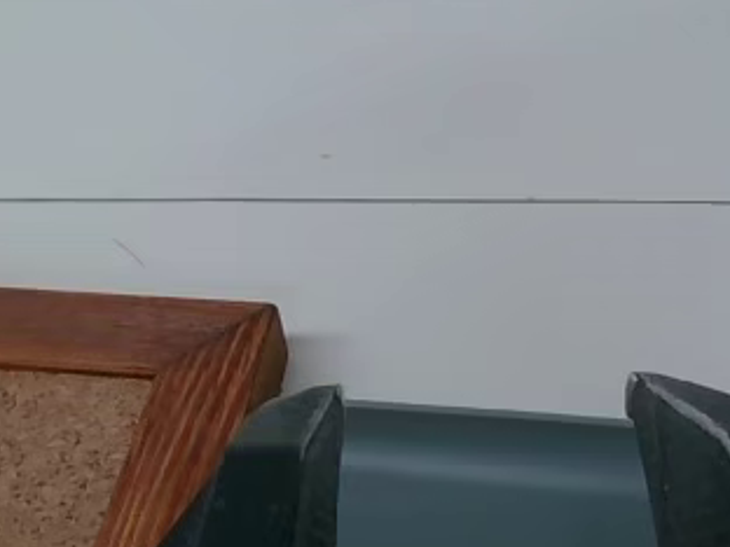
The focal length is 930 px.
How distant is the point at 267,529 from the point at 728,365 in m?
0.141

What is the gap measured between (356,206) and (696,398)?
14.6 cm

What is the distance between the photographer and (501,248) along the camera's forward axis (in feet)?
0.691

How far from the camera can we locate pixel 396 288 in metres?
0.203

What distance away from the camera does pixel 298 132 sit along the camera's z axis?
24.7 centimetres

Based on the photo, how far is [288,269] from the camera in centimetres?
21.0

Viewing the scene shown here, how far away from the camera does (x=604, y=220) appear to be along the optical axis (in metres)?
0.215

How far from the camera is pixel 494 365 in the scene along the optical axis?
186 millimetres

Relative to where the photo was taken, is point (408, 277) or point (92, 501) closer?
point (92, 501)

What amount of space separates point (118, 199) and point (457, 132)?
8.8 cm

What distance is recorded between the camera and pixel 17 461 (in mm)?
167

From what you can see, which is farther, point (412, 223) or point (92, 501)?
point (412, 223)

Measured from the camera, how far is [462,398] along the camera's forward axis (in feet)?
0.591

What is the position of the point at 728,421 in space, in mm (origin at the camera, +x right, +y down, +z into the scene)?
(30, 12, 76)

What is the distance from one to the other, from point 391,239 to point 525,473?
7.0 centimetres

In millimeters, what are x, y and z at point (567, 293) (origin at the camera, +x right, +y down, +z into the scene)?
(44, 4, 200)

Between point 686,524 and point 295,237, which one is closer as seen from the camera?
point 686,524

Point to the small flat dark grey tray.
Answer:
(576, 482)
